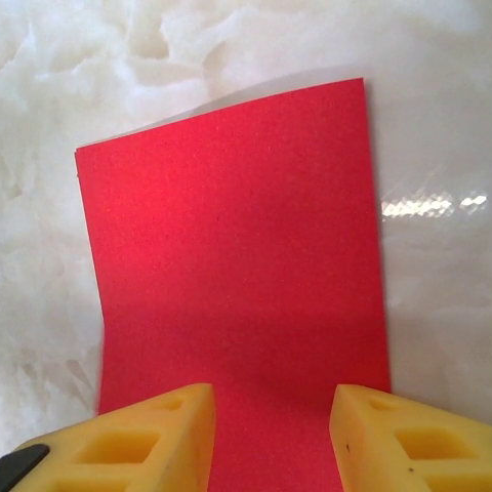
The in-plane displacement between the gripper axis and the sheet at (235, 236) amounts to 1.0 cm to the left and 3.3 cm up.
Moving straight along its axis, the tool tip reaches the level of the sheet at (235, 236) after 2.0 cm.
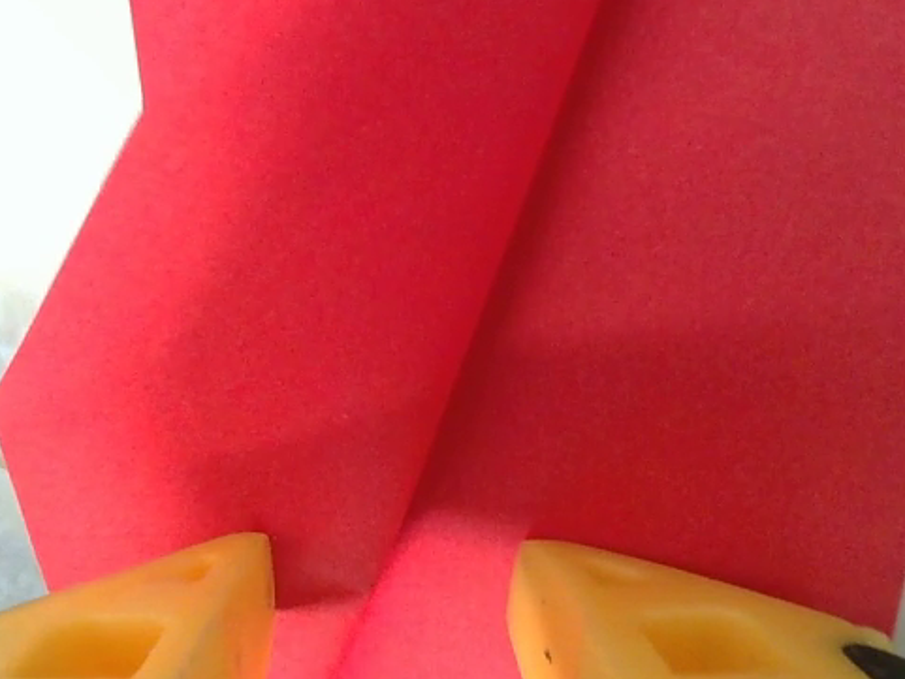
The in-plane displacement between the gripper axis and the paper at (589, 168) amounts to 1.8 cm to the right and 5.2 cm up.
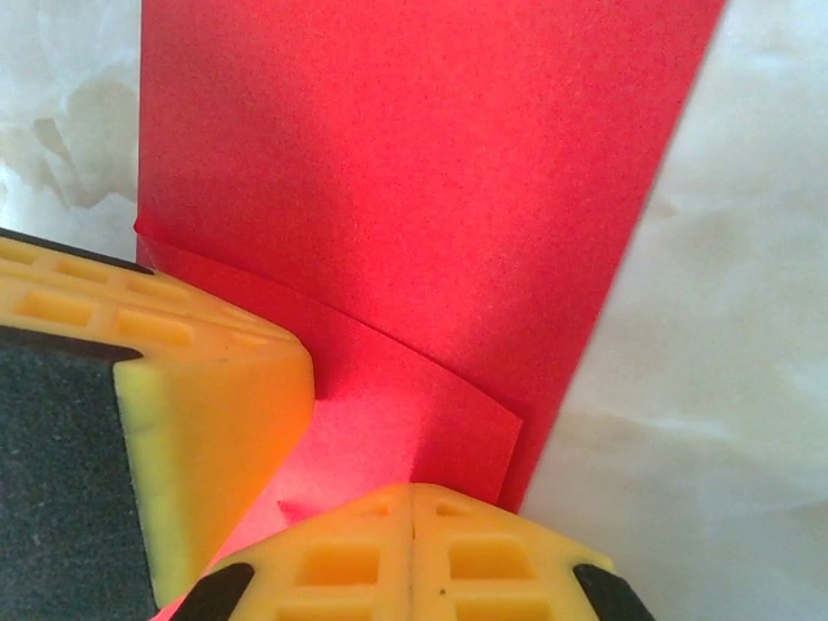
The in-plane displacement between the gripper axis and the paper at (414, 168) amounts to 0.1 cm to the left and 5.9 cm up.
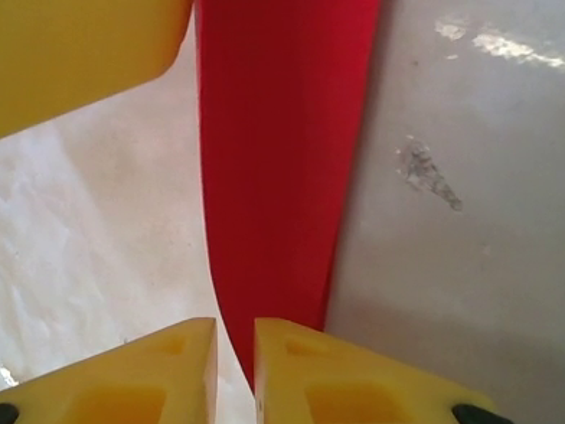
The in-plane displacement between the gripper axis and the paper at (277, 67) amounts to 0.7 cm to the right and 4.1 cm up.
